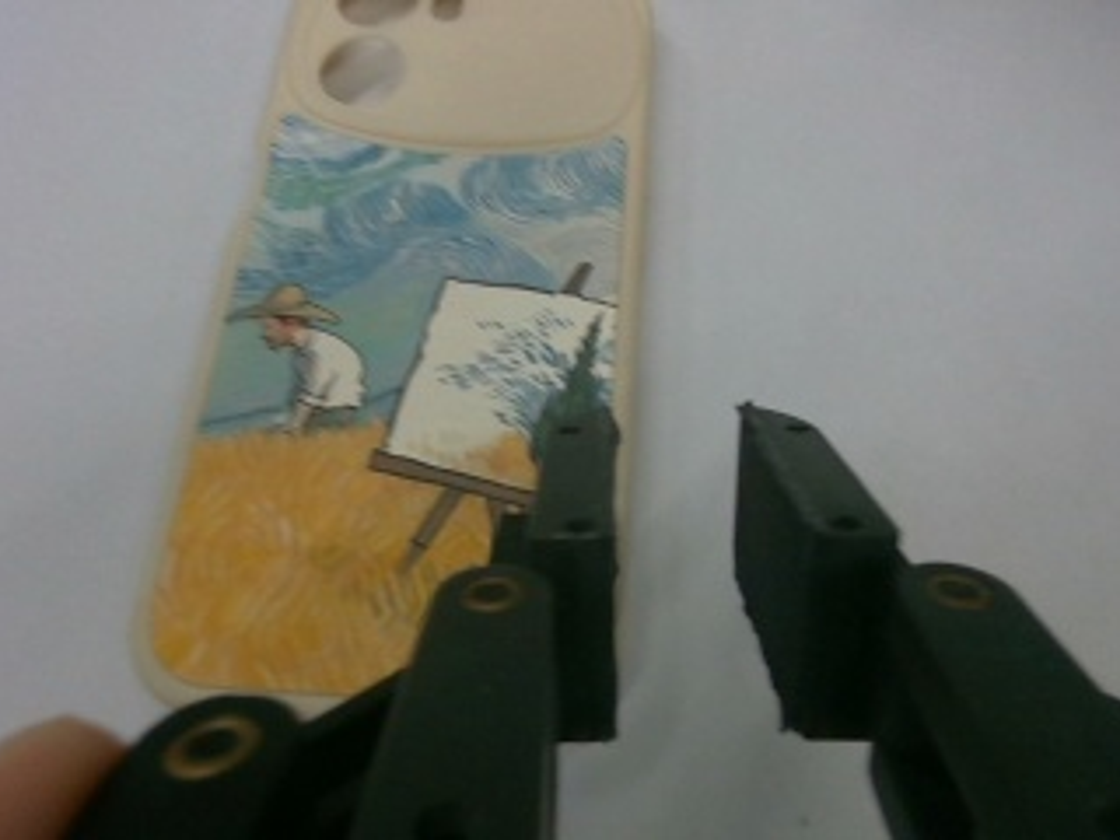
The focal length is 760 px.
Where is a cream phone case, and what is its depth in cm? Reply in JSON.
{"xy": [428, 285], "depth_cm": 15.0}
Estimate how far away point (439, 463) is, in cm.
13.6
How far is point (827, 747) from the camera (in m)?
0.133
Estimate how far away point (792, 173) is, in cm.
17.8
